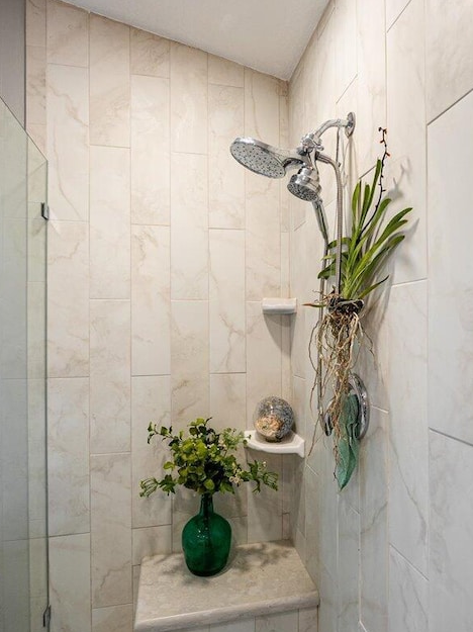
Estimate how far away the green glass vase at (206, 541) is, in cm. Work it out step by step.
Edge pixels: (206, 495), (206, 577)
Actual size ≈ 24.4 cm
Size in the image = 577 − 495 = 82 px
Focal length ≈ 420 px
Distance = focal length × actual size ÷ size in the image = 420 × 24.4 ÷ 82 = 125.0 cm
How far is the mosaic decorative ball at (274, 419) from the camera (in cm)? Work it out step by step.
Edge pixels: (274, 396), (274, 443)
Actual size ≈ 15.0 cm
Size in the image = 443 − 396 = 47 px
Distance = focal length × actual size ÷ size in the image = 420 × 15.0 ÷ 47 = 134.0 cm
